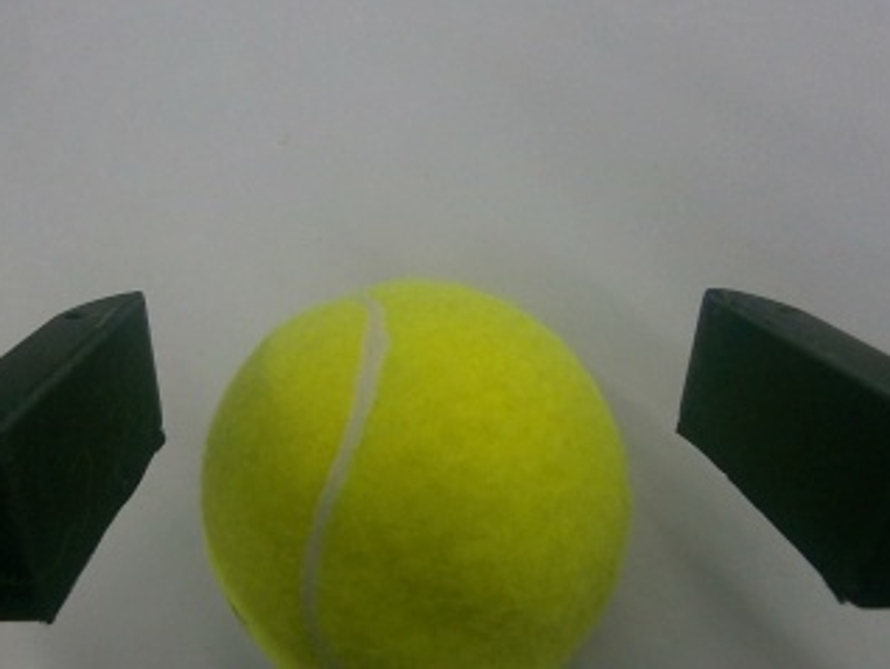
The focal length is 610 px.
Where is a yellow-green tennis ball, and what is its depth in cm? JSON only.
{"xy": [415, 494], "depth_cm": 7.0}
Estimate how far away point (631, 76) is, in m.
0.153
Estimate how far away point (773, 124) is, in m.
0.142
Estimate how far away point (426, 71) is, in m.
0.167
